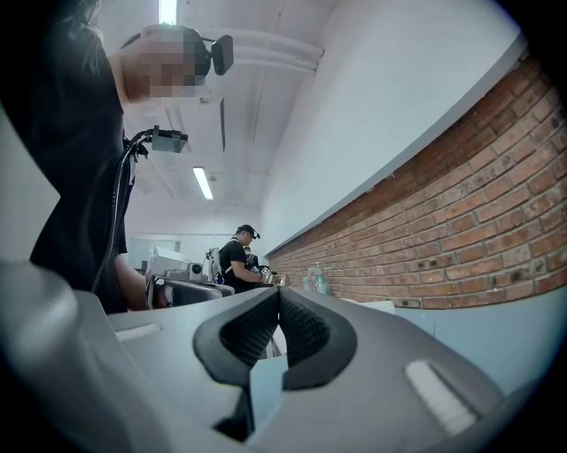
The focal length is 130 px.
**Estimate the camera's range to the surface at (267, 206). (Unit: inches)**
Close to 121.5 in.

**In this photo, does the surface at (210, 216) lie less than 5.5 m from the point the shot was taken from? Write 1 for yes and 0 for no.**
1

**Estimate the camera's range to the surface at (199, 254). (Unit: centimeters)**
Its depth is about 343.7 cm.

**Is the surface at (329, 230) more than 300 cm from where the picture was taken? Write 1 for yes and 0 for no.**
0

